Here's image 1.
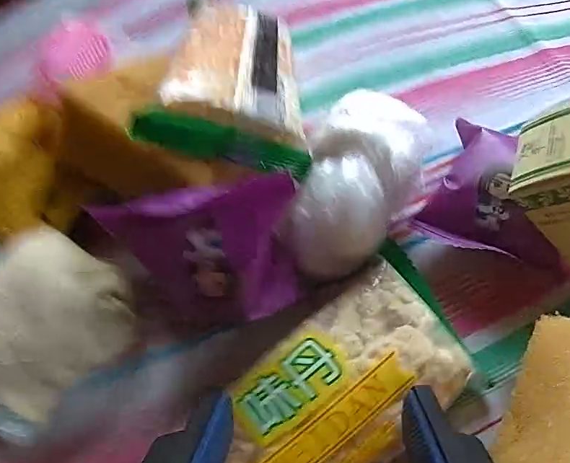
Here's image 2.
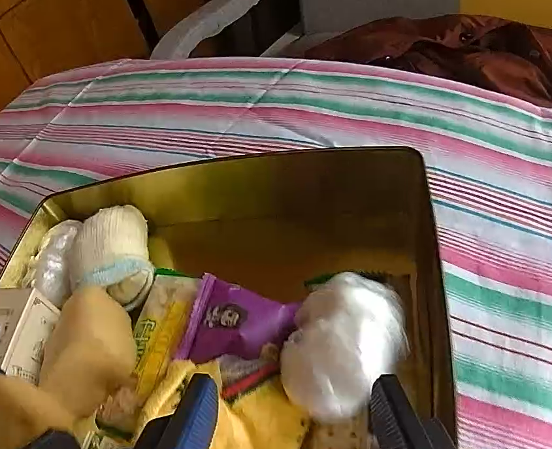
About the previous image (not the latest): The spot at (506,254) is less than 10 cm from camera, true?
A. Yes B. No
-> B.
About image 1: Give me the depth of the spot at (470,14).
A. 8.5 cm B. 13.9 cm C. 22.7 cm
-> C.
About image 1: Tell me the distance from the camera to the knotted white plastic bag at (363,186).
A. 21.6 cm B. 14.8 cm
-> B.
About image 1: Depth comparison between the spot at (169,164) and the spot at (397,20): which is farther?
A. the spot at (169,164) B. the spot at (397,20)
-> B.
